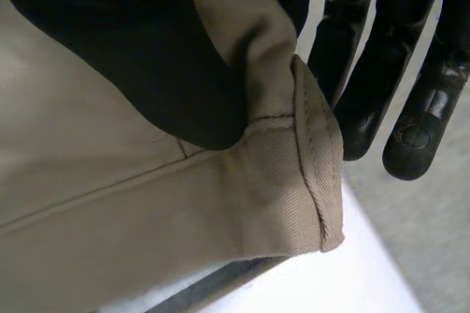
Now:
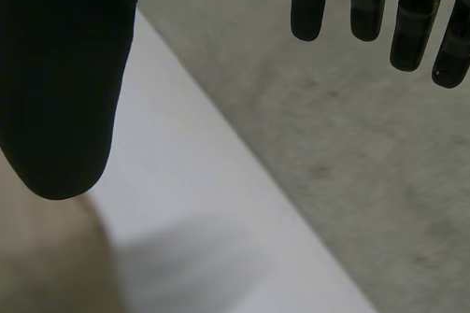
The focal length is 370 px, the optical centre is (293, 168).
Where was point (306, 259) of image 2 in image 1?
[365, 257]
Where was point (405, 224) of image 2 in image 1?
[465, 239]
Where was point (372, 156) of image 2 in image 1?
[441, 170]
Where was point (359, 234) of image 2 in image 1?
[417, 241]
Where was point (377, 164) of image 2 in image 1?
[445, 179]
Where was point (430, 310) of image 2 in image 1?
out of view
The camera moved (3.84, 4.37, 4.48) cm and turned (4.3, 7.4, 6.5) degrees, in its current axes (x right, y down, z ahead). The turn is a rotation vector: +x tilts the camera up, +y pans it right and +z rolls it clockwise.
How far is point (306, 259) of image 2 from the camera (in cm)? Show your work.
Same point in image 1: (365, 257)
Lens distortion: small
With the camera's turn undone = (365, 257) rotated by (-4.3, -7.4, -6.5) degrees = (329, 279)
Shift in x = 329 - 306 = 23 px
Pixels from centre = 329 - 293 = 36 px
Depth = (focal length * move right - pixels from centre * move ahead) / shift = (370 * 3.84 - 36 * 4.48) / 23 = (1420.8 - 161.28) / 23 = 1259.52 / 23 = 54.8 cm
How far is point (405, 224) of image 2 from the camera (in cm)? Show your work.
Same point in image 1: (465, 239)
Lens distortion: small
With the camera's turn undone = (465, 239) rotated by (-4.3, -7.4, -6.5) degrees = (420, 247)
Shift in y = 247 - 224 = 23 px
Pixels from centre = 247 - 168 = 79 px
Depth = (focal length * move down - pixels from centre * move ahead) / shift = (370 * 4.37 - 79 * 4.48) / 23 = (1616.9 - 353.92) / 23 = 1262.98 / 23 = 54.9 cm
